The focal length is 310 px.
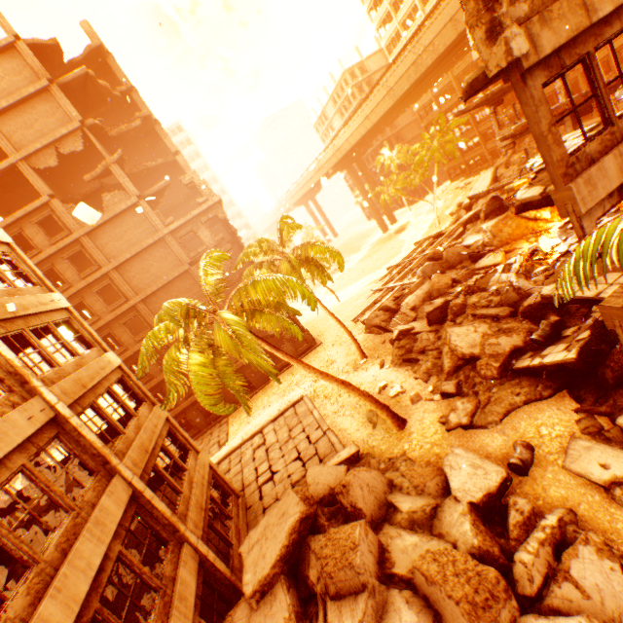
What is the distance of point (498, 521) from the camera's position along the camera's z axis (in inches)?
326

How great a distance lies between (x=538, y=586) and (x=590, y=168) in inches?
338

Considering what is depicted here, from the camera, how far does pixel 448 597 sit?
6039 mm

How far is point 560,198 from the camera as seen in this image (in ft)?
21.4

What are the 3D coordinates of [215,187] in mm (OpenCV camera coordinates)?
(-21258, -27517, 69062)

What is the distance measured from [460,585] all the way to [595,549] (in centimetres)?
329

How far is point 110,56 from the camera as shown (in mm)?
26969

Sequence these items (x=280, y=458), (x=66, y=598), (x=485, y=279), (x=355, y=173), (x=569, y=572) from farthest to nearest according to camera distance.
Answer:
(x=355, y=173) > (x=485, y=279) > (x=280, y=458) > (x=569, y=572) > (x=66, y=598)

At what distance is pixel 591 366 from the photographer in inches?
404

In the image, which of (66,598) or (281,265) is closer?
(66,598)

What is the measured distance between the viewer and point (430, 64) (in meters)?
33.2

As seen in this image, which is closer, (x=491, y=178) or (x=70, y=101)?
(x=70, y=101)

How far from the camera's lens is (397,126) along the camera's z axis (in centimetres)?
6862

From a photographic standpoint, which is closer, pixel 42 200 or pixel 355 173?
pixel 42 200

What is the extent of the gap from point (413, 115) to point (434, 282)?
65.6m

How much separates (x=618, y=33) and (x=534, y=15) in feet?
7.31

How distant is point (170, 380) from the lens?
539 inches

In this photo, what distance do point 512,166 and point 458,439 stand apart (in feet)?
94.8

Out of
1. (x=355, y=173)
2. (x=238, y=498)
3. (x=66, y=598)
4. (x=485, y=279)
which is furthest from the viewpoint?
(x=355, y=173)

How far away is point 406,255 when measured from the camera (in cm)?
3744

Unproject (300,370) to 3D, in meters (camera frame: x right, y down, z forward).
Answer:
(-0.96, 5.07, 26.81)

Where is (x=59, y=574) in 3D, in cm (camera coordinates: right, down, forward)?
(-472, 494, 584)

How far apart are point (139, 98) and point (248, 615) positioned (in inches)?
1422
